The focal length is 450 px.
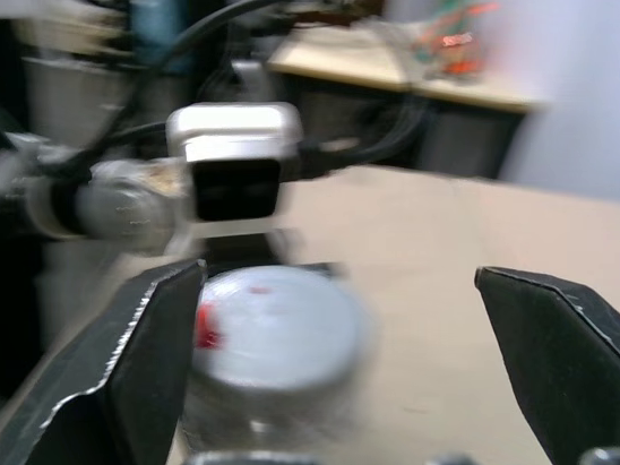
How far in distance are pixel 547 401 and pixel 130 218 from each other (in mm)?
271

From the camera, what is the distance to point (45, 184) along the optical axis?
0.305 meters

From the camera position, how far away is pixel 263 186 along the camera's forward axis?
0.603 feet

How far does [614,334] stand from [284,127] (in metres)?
0.140

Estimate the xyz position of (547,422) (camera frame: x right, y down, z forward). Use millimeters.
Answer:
(41, 33, 76)

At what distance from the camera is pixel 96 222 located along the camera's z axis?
30.6 centimetres

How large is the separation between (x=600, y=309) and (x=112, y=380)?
74 millimetres

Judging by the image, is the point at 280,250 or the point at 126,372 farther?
the point at 280,250

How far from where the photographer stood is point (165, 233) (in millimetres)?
297

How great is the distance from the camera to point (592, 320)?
0.225 feet

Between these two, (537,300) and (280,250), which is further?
(280,250)

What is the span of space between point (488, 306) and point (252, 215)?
0.384 ft

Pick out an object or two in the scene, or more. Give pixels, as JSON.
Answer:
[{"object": "lid", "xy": [280, 328]}]

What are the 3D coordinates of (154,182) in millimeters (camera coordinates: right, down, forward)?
(-100, -32, 285)

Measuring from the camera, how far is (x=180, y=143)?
17.7cm

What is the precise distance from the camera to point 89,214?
12.01 inches

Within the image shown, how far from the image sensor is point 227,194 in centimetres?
18.3

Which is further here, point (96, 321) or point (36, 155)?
point (36, 155)
